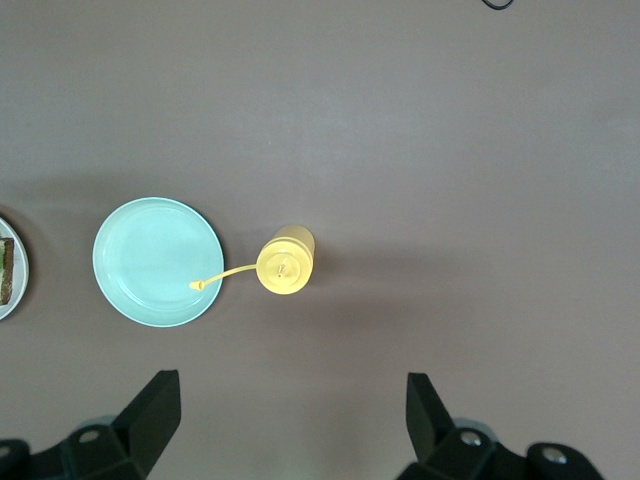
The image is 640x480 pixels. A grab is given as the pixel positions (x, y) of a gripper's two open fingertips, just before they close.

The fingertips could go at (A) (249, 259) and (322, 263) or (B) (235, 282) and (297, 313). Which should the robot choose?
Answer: A

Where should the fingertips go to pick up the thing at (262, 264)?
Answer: [[255, 246], [316, 280]]

